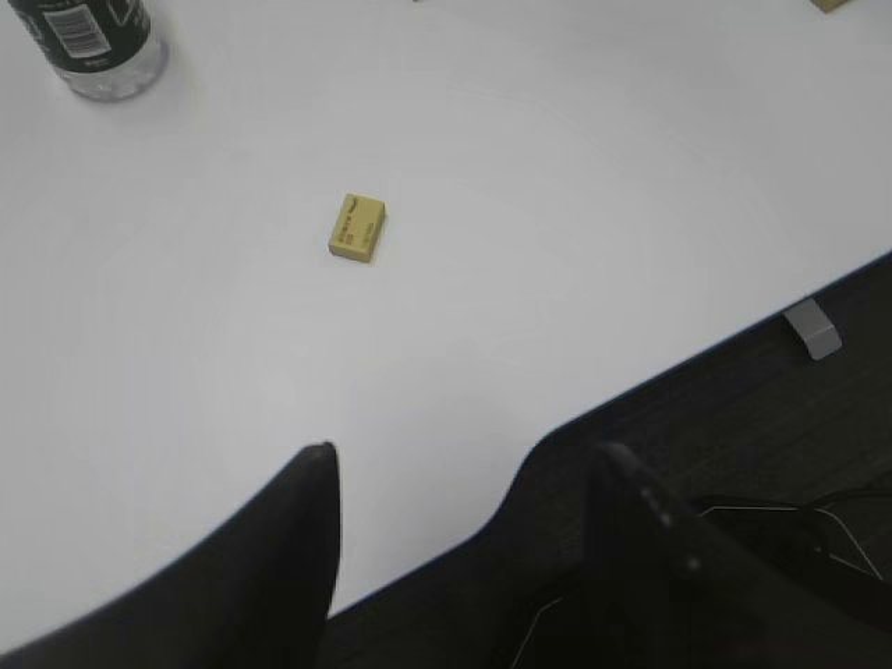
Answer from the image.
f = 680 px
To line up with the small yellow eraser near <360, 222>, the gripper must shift left.
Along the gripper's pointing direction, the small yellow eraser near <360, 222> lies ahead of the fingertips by 244 mm.
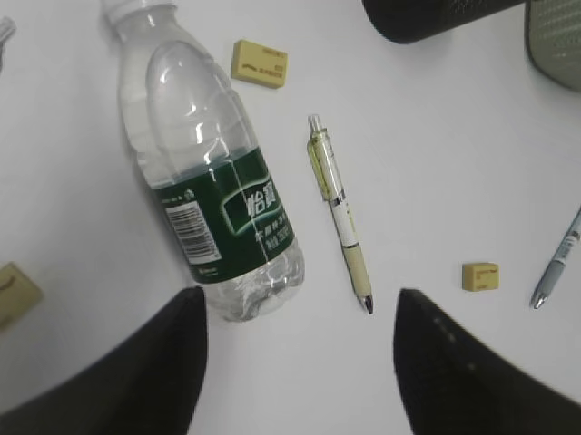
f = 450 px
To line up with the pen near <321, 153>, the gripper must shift right.
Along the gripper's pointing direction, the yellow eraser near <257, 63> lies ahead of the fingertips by 172 mm.
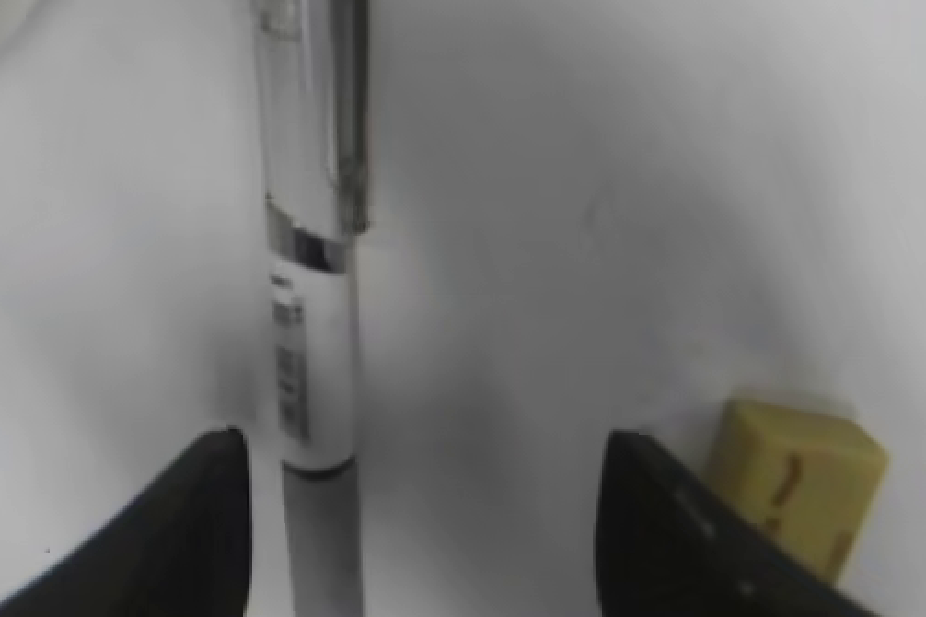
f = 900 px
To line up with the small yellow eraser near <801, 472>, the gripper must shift right.
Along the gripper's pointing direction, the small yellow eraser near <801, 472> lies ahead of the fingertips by 19 mm.
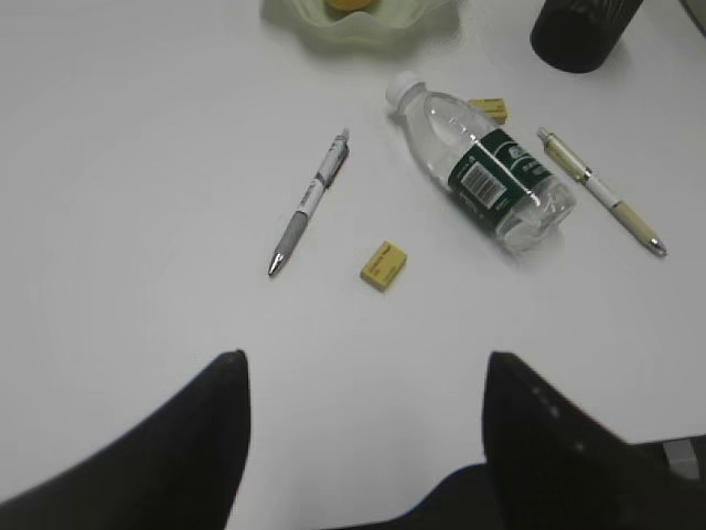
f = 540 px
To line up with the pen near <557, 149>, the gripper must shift right.
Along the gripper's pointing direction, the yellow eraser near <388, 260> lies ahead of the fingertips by 265 mm.
